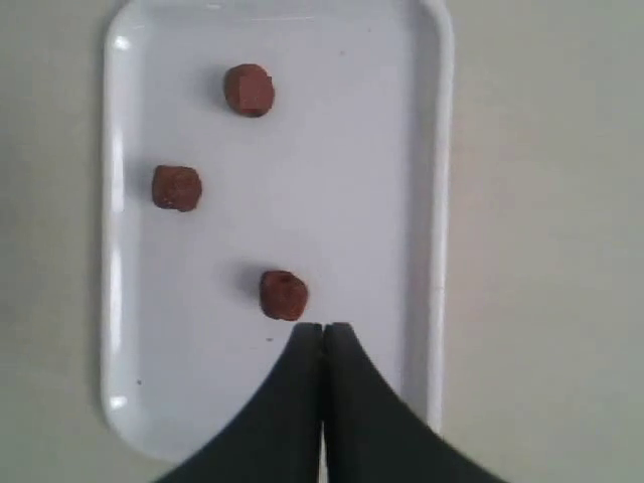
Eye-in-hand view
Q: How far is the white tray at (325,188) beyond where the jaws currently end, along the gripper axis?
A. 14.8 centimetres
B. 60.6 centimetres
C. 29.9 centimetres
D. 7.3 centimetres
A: A.
